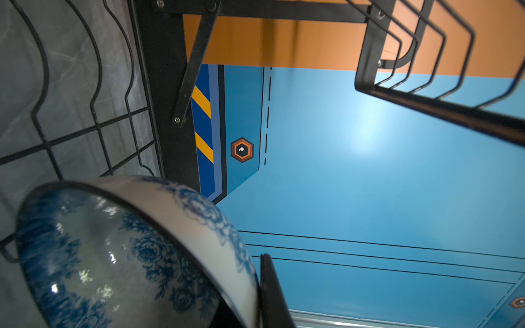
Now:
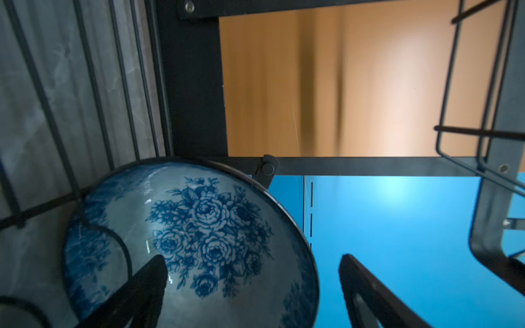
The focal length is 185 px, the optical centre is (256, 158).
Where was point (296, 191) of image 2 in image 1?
[256, 84]
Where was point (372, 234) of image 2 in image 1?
[316, 127]
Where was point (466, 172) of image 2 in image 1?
[359, 18]
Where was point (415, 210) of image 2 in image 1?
[351, 107]
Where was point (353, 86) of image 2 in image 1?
out of view
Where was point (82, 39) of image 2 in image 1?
out of view
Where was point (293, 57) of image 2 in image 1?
out of view
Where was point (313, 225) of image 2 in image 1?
[269, 118]
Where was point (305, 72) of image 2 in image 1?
out of view
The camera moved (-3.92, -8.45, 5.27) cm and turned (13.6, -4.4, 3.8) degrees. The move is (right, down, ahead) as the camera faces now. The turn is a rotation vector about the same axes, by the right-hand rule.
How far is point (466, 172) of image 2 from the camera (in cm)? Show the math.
Match in image 1: (359, 18)
Lens distortion: small, but non-square pixels can throw off triangulation
Depth ≈ 11.5 cm
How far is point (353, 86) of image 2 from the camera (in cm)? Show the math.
Match in image 1: out of view, so can't triangulate
Depth ≈ 22.7 cm
